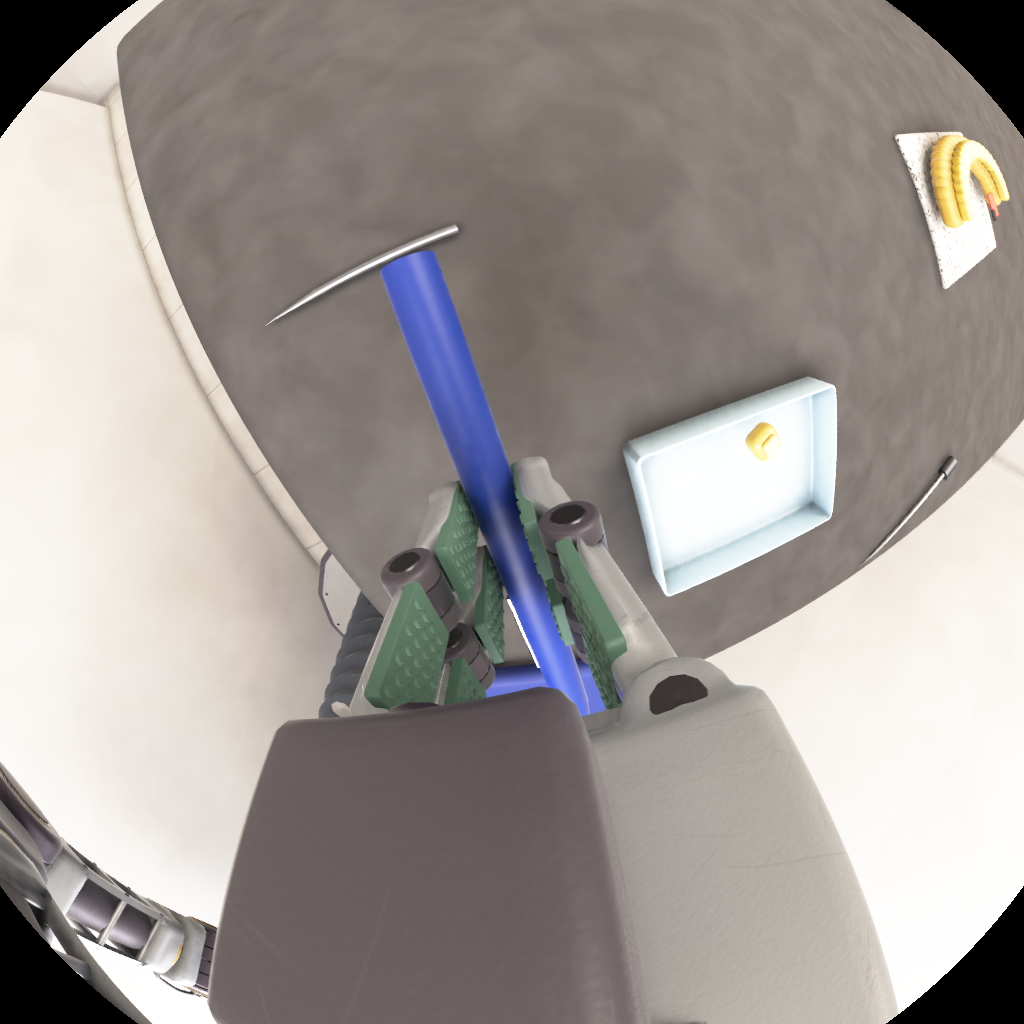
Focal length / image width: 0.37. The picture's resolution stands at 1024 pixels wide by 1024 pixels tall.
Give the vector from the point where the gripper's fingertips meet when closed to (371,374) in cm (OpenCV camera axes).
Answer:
(-8.3, -9.6, 7.3)

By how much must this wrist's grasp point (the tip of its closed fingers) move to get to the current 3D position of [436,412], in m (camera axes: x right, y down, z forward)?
(-0.022, -0.045, -0.021)

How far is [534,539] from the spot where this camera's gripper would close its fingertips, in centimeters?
3.6

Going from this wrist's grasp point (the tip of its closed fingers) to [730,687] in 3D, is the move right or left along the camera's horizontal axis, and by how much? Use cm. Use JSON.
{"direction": "right", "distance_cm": 3.0}

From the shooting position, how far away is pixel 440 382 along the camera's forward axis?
0.107m

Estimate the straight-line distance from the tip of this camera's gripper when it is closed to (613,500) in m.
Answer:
0.145

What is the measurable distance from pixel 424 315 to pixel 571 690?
176mm

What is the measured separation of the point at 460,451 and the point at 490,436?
11mm

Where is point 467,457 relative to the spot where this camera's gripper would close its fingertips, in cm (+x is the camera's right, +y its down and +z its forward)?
(-1.3, -3.1, -1.7)

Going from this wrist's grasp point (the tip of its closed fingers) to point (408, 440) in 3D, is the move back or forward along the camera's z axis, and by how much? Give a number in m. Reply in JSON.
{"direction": "forward", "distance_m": 0.095}

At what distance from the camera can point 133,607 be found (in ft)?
1.574

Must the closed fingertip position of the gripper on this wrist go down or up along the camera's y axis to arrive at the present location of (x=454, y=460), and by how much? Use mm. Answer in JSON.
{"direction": "up", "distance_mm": 31}

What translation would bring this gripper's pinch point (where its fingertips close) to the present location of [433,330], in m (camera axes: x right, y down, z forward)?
(-0.021, -0.066, -0.036)

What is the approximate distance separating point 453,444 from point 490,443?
0.012 metres

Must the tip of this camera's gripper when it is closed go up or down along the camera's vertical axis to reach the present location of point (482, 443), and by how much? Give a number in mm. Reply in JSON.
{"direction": "up", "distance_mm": 35}

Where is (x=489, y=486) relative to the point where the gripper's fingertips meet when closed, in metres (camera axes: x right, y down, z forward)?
(-0.006, -0.022, -0.012)

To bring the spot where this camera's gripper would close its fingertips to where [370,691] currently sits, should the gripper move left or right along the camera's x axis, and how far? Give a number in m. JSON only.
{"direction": "left", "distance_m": 0.025}

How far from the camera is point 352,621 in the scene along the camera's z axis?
61.6 centimetres

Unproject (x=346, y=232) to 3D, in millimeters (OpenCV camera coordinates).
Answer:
(-95, -161, 164)

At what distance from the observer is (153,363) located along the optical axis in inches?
25.97
